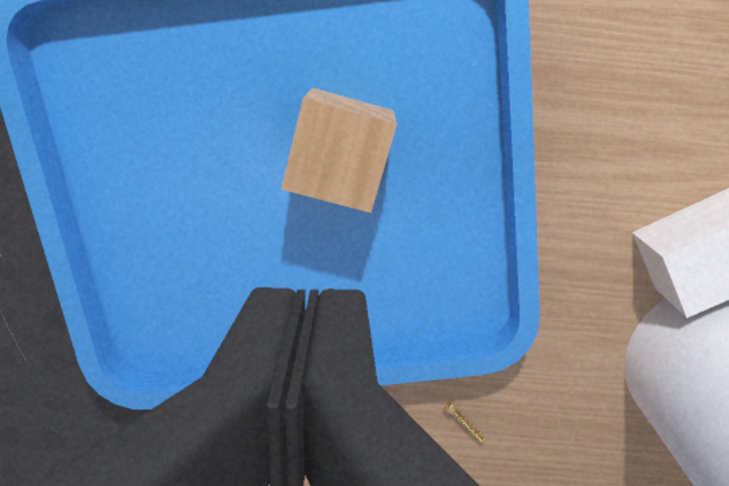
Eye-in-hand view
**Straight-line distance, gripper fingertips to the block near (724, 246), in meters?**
approx 0.171 metres

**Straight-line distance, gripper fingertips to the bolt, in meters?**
approx 0.173 metres

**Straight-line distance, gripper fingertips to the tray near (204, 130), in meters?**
approx 0.133 metres

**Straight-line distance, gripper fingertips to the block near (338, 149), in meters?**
approx 0.092 metres

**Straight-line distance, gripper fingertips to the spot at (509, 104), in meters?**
approx 0.127 metres

